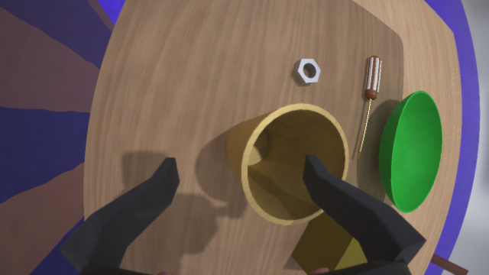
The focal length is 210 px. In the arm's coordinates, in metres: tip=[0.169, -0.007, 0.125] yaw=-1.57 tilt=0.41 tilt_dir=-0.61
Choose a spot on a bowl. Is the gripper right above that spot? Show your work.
Bowl: pixel (411, 151)
Going straight down, the gripper lands at: (230, 160)
Offset right in the picture ≈ 0.322 m
Offset up in the picture ≈ -0.026 m (as if seen from straight overhead; perspective puts the point's pixel above the landing spot)
Picture right, in the arm's axes = (cos(yaw), sin(yaw)) = (cos(-1.57), sin(-1.57)) = (0.001, -1.000)
Picture up, in the arm's axes = (-sin(yaw), cos(yaw)) = (1.000, 0.001)
Move = offset right · picture right + offset up · picture up = 0.322 · (0.001, -1.000) + (-0.026) · (1.000, 0.001) = (-0.026, -0.322) m
Target = tip + move = (0.169, -0.007) + (-0.026, -0.322) = (0.143, -0.329) m
Distance to move = √((-0.026)² + (-0.322)²) = 0.323 m
Lined up (within 0.02 m)? 0.323 ≥ 0.02, so no
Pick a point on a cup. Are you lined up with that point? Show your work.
Cup: pixel (285, 159)
Going straight down, the gripper lands at: (230, 160)
Offset right in the picture ≈ 0.050 m
Offset up in the picture ≈ -0.006 m
Picture right, in the arm's axes = (cos(yaw), sin(yaw)) = (cos(-1.57), sin(-1.57)) = (0.001, -1.000)
Picture up, in the arm's axes = (-sin(yaw), cos(yaw)) = (1.000, 0.001)
Move = offset right · picture right + offset up · picture up = 0.050 · (0.001, -1.000) + (-0.006) · (1.000, 0.001) = (-0.006, -0.050) m
Target = tip + move = (0.169, -0.007) + (-0.006, -0.050) = (0.163, -0.057) m
Distance to move = √((-0.006)² + (-0.050)²) = 0.050 m
Lined up (within 0.02 m)? 0.050 ≥ 0.02, so no
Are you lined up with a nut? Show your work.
Nut: pixel (311, 69)
Going straight down, the gripper lands at: (230, 160)
Offset right in the picture ≈ 0.101 m
Offset up in the picture ≈ 0.083 m
Picture right, in the arm's axes = (cos(yaw), sin(yaw)) = (cos(-1.57), sin(-1.57)) = (0.001, -1.000)
Picture up, in the arm's axes = (-sin(yaw), cos(yaw)) = (1.000, 0.001)
Move = offset right · picture right + offset up · picture up = 0.101 · (0.001, -1.000) + 0.083 · (1.000, 0.001) = (0.083, -0.101) m
Target = tip + move = (0.169, -0.007) + (0.083, -0.101) = (0.252, -0.108) m
Distance to move = √(0.083² + (-0.101)²) = 0.131 m
Lined up (within 0.02 m)? 0.131 ≥ 0.02, so no
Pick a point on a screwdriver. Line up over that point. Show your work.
Screwdriver: pixel (371, 88)
Going straight down, the gripper lands at: (230, 160)
Offset right in the picture ≈ 0.192 m
Offset up in the picture ≈ 0.067 m
Picture right, in the arm's axes = (cos(yaw), sin(yaw)) = (cos(-1.57), sin(-1.57)) = (0.001, -1.000)
Picture up, in the arm's axes = (-sin(yaw), cos(yaw)) = (1.000, 0.001)
Move = offset right · picture right + offset up · picture up = 0.192 · (0.001, -1.000) + 0.067 · (1.000, 0.001) = (0.067, -0.192) m
Target = tip + move = (0.169, -0.007) + (0.067, -0.192) = (0.236, -0.199) m
Distance to move = √(0.067² + (-0.192)²) = 0.203 m
Lined up before the move (within 0.02 m)? 0.203 ≥ 0.02, so no
